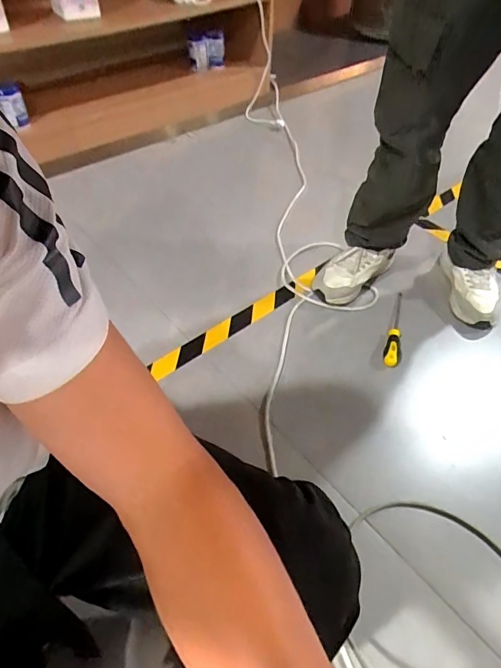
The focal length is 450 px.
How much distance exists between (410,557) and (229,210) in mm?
1019

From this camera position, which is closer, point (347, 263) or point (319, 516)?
point (319, 516)

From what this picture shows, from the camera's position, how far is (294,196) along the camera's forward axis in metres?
1.379

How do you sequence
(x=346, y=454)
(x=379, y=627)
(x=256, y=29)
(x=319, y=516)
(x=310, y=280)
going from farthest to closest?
(x=256, y=29), (x=310, y=280), (x=346, y=454), (x=379, y=627), (x=319, y=516)

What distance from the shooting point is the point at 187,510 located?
0.784 ft

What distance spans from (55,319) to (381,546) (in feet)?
2.256

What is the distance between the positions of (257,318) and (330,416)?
30.3 centimetres

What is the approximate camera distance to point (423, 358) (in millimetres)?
1034

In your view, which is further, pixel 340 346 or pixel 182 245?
pixel 182 245

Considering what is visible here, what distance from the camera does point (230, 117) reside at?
161.2 centimetres

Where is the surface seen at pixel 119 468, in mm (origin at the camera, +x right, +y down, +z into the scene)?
(-69, 71, 234)

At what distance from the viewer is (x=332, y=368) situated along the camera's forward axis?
3.116 feet

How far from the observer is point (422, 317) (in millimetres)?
1064

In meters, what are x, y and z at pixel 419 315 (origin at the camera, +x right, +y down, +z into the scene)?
(0.403, -0.045, 1.067)

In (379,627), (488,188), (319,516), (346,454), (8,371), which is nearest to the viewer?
(8,371)

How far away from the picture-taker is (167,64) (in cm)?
160.7

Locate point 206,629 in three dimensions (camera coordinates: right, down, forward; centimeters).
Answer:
(-2.1, 14.0, 21.1)

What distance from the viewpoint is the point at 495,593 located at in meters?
0.670

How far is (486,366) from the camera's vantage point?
0.982 metres

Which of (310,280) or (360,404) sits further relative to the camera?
(310,280)

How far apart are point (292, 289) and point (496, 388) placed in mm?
503

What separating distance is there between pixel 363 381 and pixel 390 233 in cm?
33.6

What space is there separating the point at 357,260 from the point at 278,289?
0.653 ft
